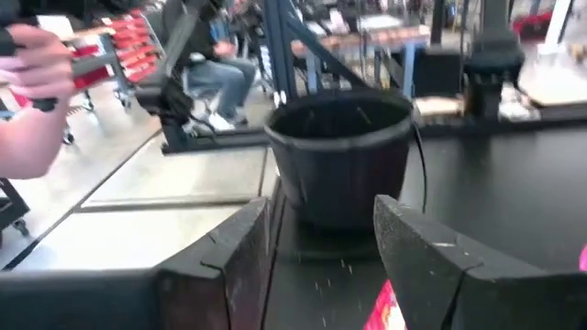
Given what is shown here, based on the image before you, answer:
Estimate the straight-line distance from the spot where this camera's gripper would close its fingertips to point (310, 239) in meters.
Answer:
0.267

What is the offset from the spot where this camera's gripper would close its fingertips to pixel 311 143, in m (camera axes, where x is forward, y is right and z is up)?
(0.178, 0.007, 0.038)

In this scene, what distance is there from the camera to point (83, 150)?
2937 mm

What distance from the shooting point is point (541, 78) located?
2.943 metres

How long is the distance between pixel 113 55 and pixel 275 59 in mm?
3631

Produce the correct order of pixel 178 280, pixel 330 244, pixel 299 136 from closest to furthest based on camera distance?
pixel 178 280 → pixel 330 244 → pixel 299 136

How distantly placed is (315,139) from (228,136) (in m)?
0.269

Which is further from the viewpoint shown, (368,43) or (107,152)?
(107,152)

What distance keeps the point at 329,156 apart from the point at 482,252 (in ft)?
0.727

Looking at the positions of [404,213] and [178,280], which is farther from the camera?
[404,213]

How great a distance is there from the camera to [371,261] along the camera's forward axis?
1.062 ft

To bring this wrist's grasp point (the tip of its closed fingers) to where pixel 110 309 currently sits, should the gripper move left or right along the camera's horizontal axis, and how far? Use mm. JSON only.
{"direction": "left", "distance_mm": 32}

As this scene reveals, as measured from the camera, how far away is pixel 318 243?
0.358m

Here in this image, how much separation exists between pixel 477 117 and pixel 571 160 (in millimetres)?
157

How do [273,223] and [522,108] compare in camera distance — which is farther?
[522,108]

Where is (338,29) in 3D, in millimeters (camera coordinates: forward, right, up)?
(1779, 277, 800)

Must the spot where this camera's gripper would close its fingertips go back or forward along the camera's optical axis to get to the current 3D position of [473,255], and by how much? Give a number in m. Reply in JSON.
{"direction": "back", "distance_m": 0.044}

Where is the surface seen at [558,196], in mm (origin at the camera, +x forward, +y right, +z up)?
(372, 335, -42)

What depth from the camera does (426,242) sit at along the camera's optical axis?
7.3 cm

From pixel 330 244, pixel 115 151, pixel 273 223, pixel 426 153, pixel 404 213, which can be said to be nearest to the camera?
pixel 404 213

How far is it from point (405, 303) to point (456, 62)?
2.594 metres

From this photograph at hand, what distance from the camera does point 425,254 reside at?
7.4cm

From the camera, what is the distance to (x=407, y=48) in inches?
65.37

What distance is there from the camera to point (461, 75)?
0.546 meters

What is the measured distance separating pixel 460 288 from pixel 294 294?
0.265 meters

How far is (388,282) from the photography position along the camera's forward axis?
28.9 centimetres

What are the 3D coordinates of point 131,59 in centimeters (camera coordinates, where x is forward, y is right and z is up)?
(342.1, -186.5, 120.5)
